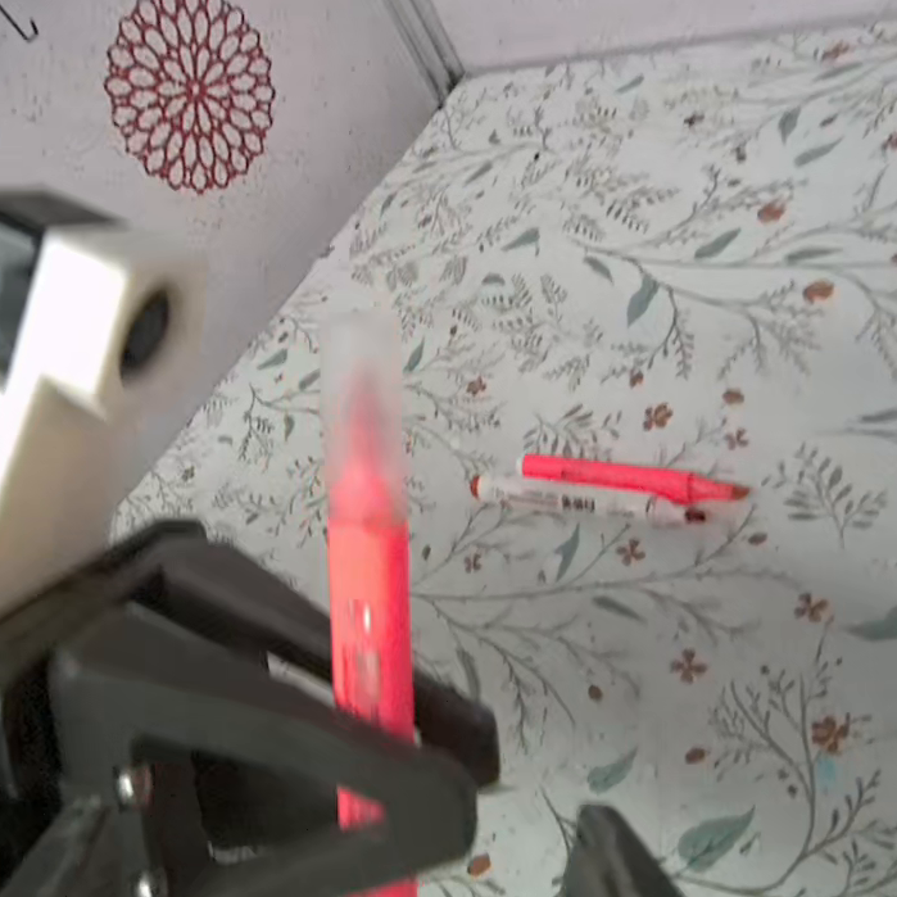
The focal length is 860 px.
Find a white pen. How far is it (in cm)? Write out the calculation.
Location: (517, 493)
Endpoints: (469, 485), (705, 516)
Size in the image = √((705 - 469)² + (516 - 485)²) = 238 px
Physical size ≈ 12.7 cm
Distance = focal length · physical size / size in the image = 860 · 12.7 / 238 = 45.9 cm
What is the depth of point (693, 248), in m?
0.535
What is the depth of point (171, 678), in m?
0.161
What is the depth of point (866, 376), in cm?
41.3
